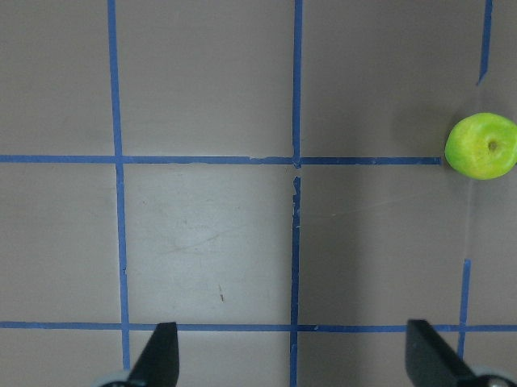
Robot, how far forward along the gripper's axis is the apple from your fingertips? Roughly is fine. 29 centimetres
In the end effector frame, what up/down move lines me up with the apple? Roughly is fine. 9 centimetres up
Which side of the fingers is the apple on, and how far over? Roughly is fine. 24 centimetres right
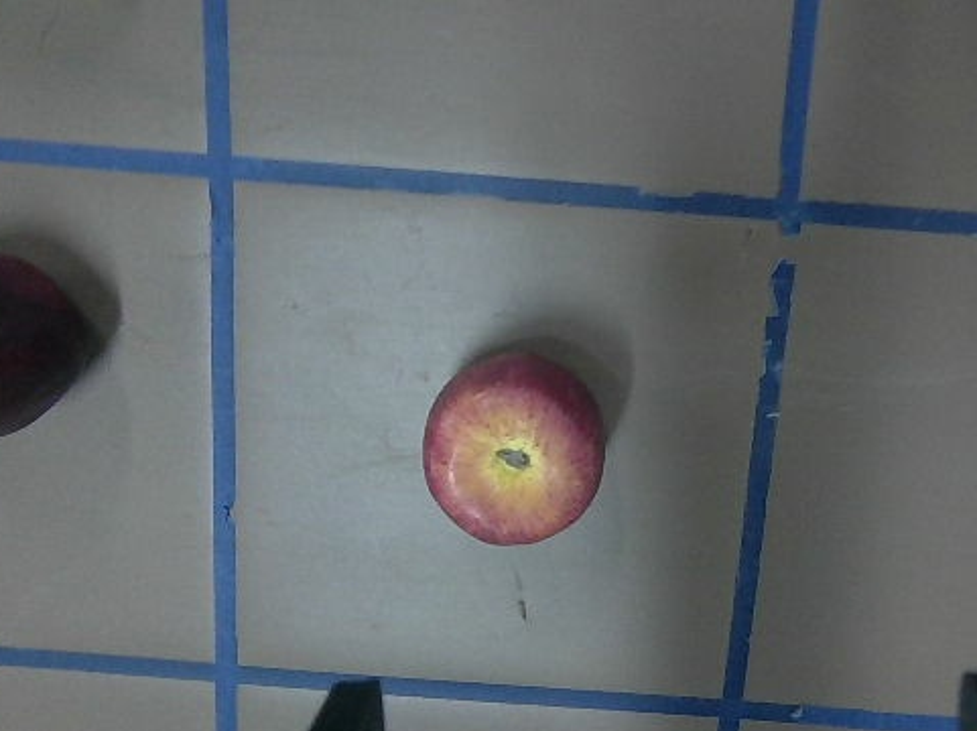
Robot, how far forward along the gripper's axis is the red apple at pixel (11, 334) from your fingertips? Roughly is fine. 21 centimetres
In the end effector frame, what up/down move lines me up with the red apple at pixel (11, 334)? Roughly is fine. 4 centimetres up
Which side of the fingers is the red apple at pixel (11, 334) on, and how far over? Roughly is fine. 24 centimetres left
